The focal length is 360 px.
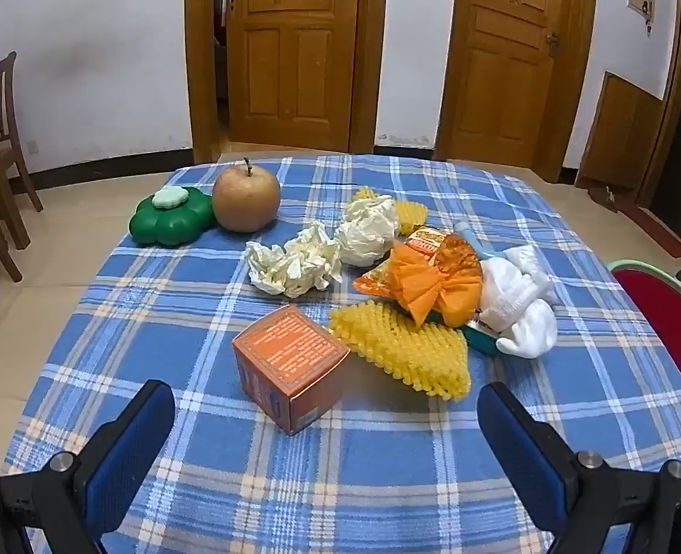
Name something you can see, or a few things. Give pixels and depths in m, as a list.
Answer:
- blue plaid tablecloth (333,508): 0.156 m
- orange wrapper (427,278): 0.228 m
- white paper ball (366,234): 0.287 m
- green flower-shaped container (172,217): 0.318 m
- orange box (289,366): 0.173 m
- apple (246,199): 0.313 m

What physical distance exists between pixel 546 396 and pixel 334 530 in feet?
0.545

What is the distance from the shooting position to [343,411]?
0.203 metres

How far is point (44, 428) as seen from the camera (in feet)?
0.517

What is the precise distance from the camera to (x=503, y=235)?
0.378 metres

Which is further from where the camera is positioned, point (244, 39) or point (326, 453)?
point (244, 39)

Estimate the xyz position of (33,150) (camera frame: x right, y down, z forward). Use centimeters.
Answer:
(-187.2, -78.8, 151.3)

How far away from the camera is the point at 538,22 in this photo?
1589 mm

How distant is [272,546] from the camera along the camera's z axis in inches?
5.35

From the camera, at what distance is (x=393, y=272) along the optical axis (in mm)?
225

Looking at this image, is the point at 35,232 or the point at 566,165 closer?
the point at 35,232

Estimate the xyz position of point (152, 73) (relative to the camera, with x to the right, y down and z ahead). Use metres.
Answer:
(-0.945, -1.037, 1.442)

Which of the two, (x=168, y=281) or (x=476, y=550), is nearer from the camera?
(x=476, y=550)

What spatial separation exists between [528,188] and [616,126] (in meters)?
2.300

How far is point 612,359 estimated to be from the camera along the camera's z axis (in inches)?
9.41

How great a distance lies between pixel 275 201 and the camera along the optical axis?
33.4 centimetres

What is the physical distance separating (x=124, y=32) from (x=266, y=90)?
935mm

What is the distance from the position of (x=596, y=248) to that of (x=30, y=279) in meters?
2.592
